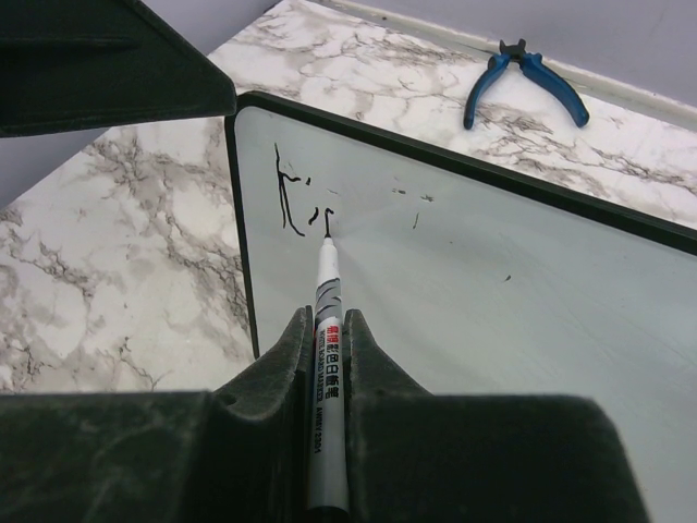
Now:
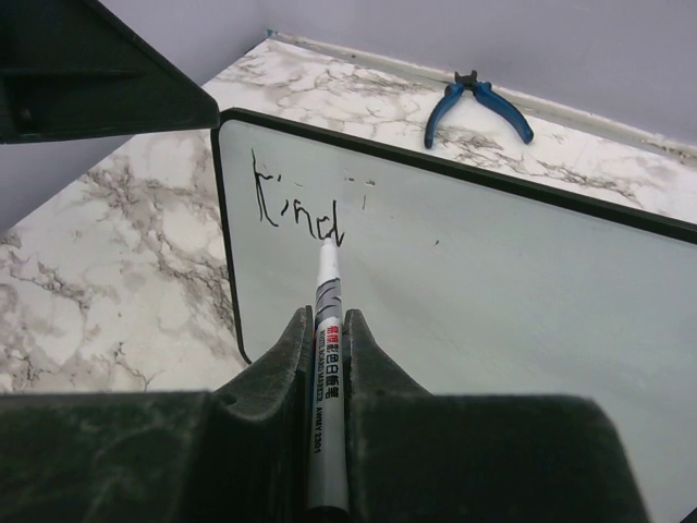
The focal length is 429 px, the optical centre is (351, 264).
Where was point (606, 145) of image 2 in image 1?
[672, 132]
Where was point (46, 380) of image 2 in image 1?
[47, 375]
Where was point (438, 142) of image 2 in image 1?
[479, 122]
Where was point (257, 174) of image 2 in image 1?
[281, 174]
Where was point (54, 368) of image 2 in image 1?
[56, 362]
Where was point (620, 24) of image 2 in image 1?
out of view
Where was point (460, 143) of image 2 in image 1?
[503, 124]
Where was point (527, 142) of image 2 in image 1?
[581, 125]
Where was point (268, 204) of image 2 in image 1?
[295, 207]
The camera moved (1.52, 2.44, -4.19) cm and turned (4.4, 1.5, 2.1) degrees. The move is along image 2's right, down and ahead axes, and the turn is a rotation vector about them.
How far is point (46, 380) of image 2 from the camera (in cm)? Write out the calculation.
In image 1: (47, 375)
Lens distortion: small
With the camera's turn undone = (47, 375) rotated by (-4.4, -1.5, -2.1) degrees = (27, 425)
Shift in y = 425 - 380 = 45 px
Pixels from centre = 425 - 264 = 161 px
Depth = (focal length * move down - pixels from centre * move ahead) / shift = (429 * 2.44 - 161 * (-4.19)) / 45 = (1046.76 - (-674.59)) / 45 = 1721.35 / 45 = 38.3 cm
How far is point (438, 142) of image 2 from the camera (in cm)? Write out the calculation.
In image 1: (479, 122)
Lens distortion: small
With the camera's turn undone = (479, 122) rotated by (-4.4, -1.5, -2.1) degrees = (460, 154)
Shift in x = 460 - 438 = 22 px
Pixels from centre = 460 - 351 = 109 px
Depth = (focal length * move right - pixels from centre * move ahead) / shift = (429 * 1.52 - 109 * (-4.19)) / 22 = (652.08 - (-456.71)) / 22 = 1108.79 / 22 = 50.4 cm
